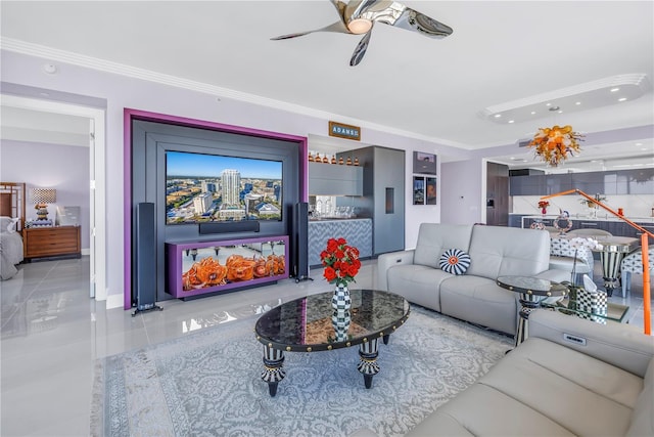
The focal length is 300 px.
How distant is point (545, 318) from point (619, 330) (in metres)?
0.30

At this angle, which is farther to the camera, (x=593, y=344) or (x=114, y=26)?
(x=114, y=26)

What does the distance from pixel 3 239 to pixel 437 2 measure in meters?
7.02

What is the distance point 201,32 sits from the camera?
2.91m

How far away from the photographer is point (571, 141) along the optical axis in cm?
405

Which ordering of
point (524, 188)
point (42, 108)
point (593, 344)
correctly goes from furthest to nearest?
point (524, 188), point (42, 108), point (593, 344)

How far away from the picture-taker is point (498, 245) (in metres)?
3.22

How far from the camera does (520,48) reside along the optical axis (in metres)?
3.22

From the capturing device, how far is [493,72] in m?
3.80

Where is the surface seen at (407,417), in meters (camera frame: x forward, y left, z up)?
(1.70, -0.46, -1.13)

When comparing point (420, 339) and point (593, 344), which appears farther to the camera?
point (420, 339)

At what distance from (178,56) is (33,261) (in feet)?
19.1

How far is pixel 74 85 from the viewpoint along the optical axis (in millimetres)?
3311

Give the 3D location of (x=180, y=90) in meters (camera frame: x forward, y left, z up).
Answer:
(3.93, 1.93, 1.68)

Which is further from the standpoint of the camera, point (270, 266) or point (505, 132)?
point (505, 132)

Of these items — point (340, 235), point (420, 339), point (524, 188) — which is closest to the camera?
point (420, 339)

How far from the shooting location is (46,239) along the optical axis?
6.29m

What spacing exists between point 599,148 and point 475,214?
296 centimetres

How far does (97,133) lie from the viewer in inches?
140

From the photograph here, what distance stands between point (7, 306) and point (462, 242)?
537cm

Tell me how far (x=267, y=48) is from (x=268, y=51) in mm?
63

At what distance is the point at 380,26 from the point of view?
282 cm

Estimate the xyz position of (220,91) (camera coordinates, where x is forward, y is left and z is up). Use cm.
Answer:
(422, 151, 179)
